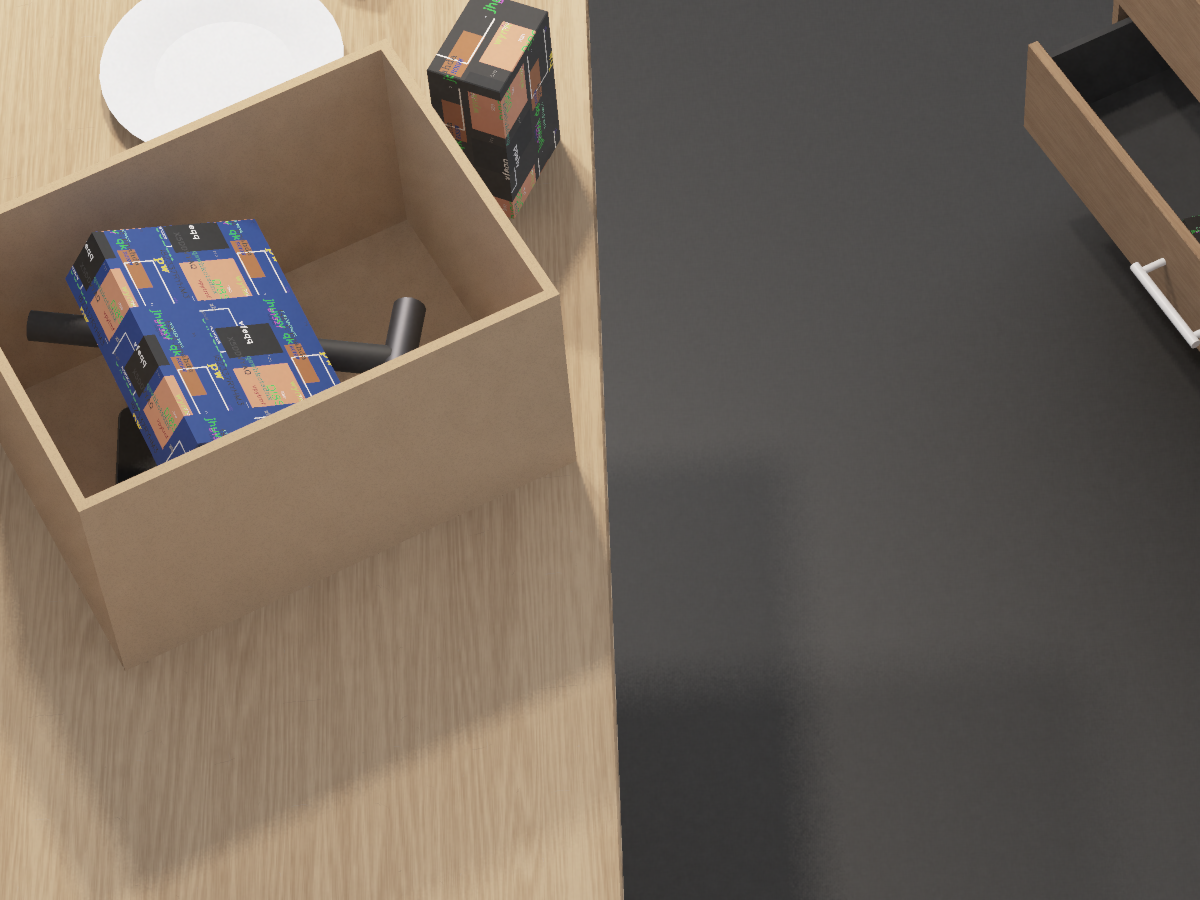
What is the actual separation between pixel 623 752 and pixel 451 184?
1.080 m

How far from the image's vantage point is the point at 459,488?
9.993 ft

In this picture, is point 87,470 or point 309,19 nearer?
point 87,470

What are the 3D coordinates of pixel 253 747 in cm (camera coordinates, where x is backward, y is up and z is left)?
(-295.9, -22.9, 26.7)

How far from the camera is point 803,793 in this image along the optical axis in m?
3.943

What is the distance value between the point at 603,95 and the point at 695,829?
0.993 m

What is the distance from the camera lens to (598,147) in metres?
4.456

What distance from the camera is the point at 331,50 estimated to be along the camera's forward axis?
3.345 metres

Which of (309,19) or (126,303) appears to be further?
(309,19)

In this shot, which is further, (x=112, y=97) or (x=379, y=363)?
(x=112, y=97)

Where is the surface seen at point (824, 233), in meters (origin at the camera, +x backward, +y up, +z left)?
(-4.365, 0.246, -0.255)

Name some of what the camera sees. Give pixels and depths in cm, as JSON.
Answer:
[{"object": "box", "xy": [197, 329], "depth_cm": 294.9}]

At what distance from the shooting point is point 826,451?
13.745ft

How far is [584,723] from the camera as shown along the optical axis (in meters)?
2.955

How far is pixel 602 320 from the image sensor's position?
431.0cm

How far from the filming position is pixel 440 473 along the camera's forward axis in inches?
118.80

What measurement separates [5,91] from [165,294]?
48.6 cm

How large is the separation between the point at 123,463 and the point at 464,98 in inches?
16.01
